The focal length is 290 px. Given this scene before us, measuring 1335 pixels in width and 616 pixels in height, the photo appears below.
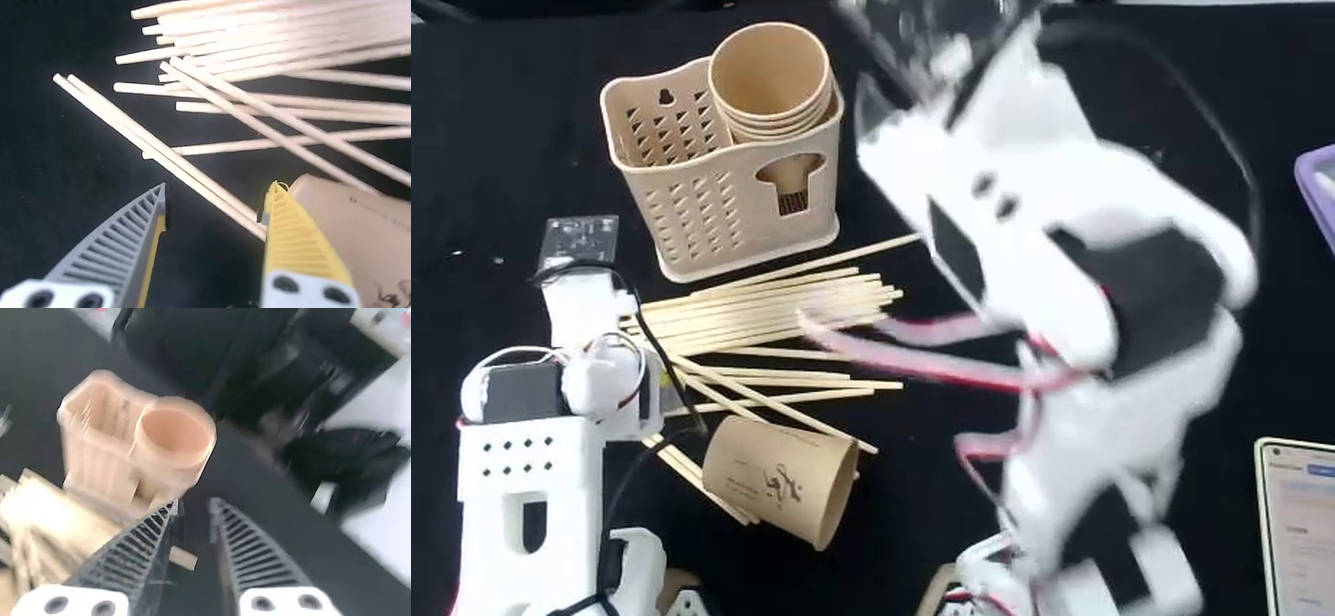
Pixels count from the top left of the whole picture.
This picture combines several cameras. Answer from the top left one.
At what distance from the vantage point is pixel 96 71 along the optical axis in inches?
7.07

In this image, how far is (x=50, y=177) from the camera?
0.19 meters

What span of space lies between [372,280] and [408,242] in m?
0.02

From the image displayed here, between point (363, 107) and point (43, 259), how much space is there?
0.759 feet

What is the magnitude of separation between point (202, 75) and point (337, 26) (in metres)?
0.09

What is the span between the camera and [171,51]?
0.579 feet

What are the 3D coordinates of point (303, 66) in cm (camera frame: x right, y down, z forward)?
(6.4, -5.1, 17.7)

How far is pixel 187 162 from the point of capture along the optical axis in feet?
0.61

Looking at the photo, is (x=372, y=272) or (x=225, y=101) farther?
(x=225, y=101)

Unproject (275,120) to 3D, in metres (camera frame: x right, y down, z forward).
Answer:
(0.048, -0.019, 0.184)

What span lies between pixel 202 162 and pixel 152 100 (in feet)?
0.17

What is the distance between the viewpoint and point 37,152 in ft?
0.62

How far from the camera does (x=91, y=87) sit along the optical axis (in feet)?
0.59

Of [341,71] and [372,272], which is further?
[341,71]

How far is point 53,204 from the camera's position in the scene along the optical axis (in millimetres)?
194

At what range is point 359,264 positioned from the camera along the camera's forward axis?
0.14m
